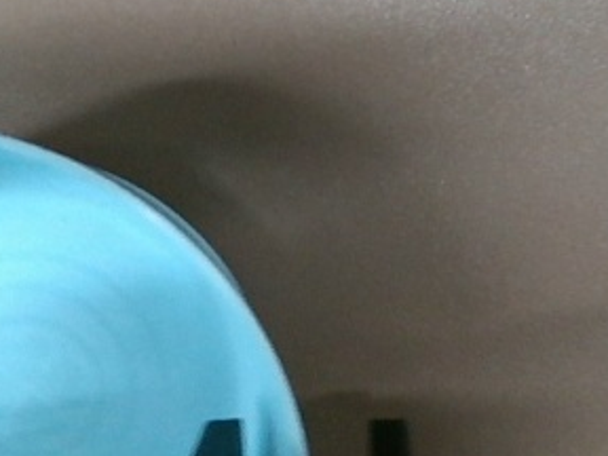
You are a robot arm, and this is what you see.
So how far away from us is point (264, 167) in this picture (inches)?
Point (264, 167) sits about 6.6in away.

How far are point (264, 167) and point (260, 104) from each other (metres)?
About 0.013m.

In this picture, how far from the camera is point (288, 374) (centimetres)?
The depth is 17.6cm.

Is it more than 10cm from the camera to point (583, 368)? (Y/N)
Y

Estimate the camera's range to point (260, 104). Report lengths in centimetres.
Its depth is about 16.4cm.

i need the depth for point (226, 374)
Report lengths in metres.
Estimated at 0.174m.

